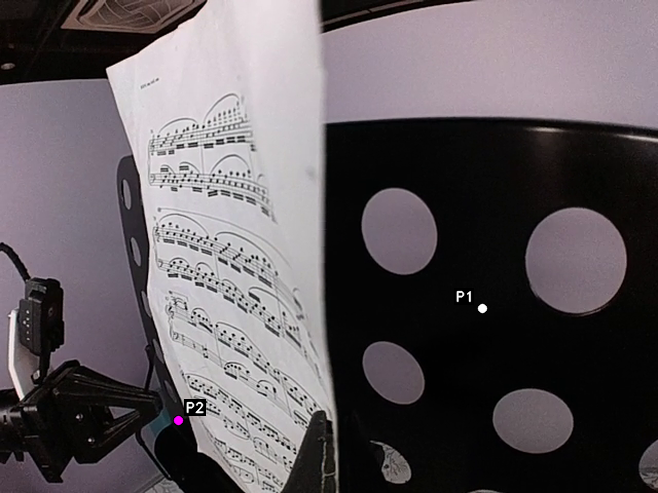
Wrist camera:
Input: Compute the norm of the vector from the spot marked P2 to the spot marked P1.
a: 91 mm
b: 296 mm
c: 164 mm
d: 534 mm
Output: b
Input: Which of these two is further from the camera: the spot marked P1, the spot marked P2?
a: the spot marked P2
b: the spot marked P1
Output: a
